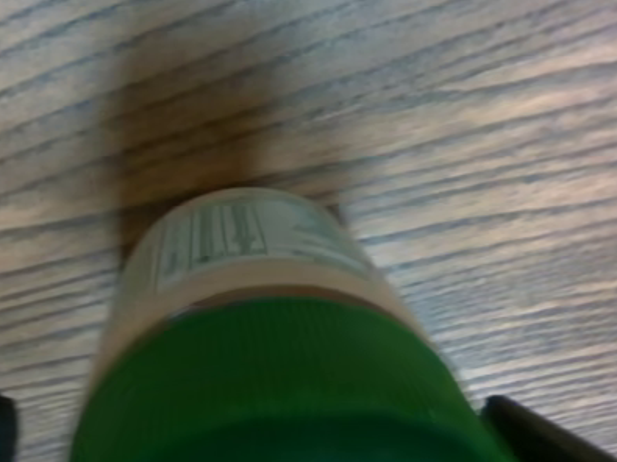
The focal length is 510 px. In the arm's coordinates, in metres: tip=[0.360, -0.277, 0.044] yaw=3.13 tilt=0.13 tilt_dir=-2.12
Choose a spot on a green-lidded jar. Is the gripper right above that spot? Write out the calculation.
Green-lidded jar: pixel (278, 408)
Going straight down, the gripper lands at: (225, 298)
Offset right in the picture: about 0.003 m
Offset up in the picture: about 0.027 m (measured parallel to the ground, though from here the point appears below the landing spot)
Picture right, in the arm's axes = (cos(yaw), sin(yaw)) = (cos(3.13), sin(3.13)) = (-1.000, 0.012)
Picture up, in the arm's axes = (-sin(yaw), cos(yaw)) = (-0.012, -1.000)
Move = offset right * picture right + offset up * picture up = 0.003 * (-1.000, 0.012) + 0.027 * (-0.012, -1.000) = (-0.003, -0.027) m
New position = tip + move = (0.360, -0.277) + (-0.003, -0.027) = (0.357, -0.304) m
Distance to move = sqrt((-0.003)^2 + (-0.027)^2) = 0.027 m
Lined up (within 0.02 m)? 0.027 >= 0.02, so no
